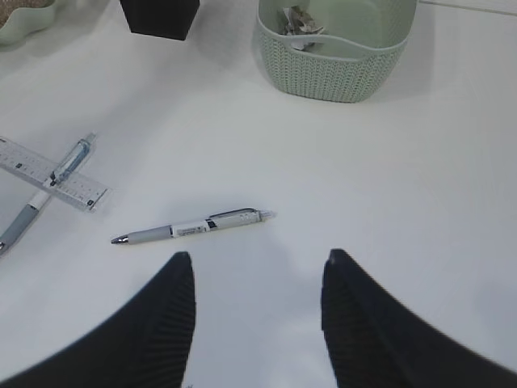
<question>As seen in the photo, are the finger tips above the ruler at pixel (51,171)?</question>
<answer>no</answer>
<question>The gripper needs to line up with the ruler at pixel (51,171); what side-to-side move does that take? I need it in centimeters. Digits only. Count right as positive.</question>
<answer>-20.2</answer>
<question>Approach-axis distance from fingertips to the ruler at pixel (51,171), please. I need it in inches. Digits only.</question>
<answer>10.9</answer>
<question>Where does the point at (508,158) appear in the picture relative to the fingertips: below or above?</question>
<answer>above</answer>
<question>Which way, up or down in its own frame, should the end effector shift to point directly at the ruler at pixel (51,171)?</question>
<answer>down</answer>
